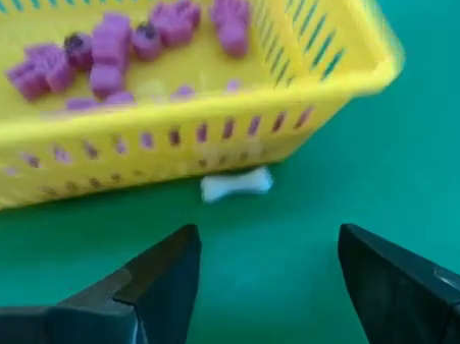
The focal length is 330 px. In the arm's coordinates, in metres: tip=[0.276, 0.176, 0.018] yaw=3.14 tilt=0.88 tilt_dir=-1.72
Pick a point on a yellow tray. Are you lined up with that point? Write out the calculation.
Yellow tray: at (338, 82)
Going straight down, the gripper lands at: (259, 254)
Offset right in the picture ~ 0.007 m
Offset up in the picture ~ 0.025 m
Picture right, in the arm's axes = (cos(yaw), sin(yaw)) = (cos(3.14), sin(3.14)) = (-1.000, 0.002)
Picture up, in the arm's axes = (-sin(yaw), cos(yaw)) = (-0.002, -1.000)
Move = offset right * picture right + offset up * picture up = 0.007 * (-1.000, 0.002) + 0.025 * (-0.002, -1.000) = (-0.007, -0.025) m
Target = tip + move = (0.276, 0.176) + (-0.007, -0.025) = (0.269, 0.151) m
Distance to move = sqrt((-0.007)**2 + (-0.025)**2) = 0.026 m
Lined up (within 0.02 m)? 0.026 >= 0.02, so no
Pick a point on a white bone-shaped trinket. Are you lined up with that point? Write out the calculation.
White bone-shaped trinket: at (236, 185)
Going straight down, the gripper lands at: (259, 254)
Offset right in the picture ~ -0.009 m
Offset up in the picture ~ 0.025 m
Picture right, in the arm's axes = (cos(yaw), sin(yaw)) = (cos(3.14), sin(3.14)) = (-1.000, 0.002)
Picture up, in the arm's axes = (-sin(yaw), cos(yaw)) = (-0.002, -1.000)
Move = offset right * picture right + offset up * picture up = -0.009 * (-1.000, 0.002) + 0.025 * (-0.002, -1.000) = (0.009, -0.025) m
Target = tip + move = (0.276, 0.176) + (0.009, -0.025) = (0.285, 0.151) m
Distance to move = sqrt(0.009**2 + (-0.025)**2) = 0.027 m
Lined up (within 0.02 m)? 0.027 >= 0.02, so no
